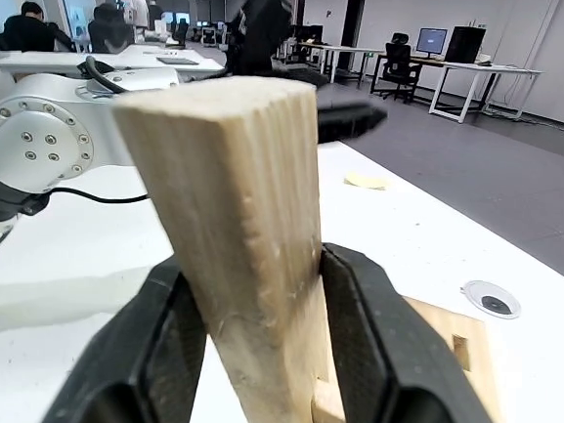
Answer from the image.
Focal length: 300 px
Seen from the camera, the point at column 362, row 125 lies at a depth of one hundred seventy-eight millimetres.
By my estimate, the point at column 136, row 253 is three hundred thirty-one millimetres from the camera.
Between the short leg at column 243, row 226 and the point at column 4, row 143, the one that comes first in depth is the short leg at column 243, row 226.
The nearer to the camera, of the point at column 347, row 112 and the point at column 298, row 148, is the point at column 298, row 148.
Weighing the point at column 50, row 274 against the point at column 65, row 122 for camera distance, the nearer is the point at column 65, row 122.
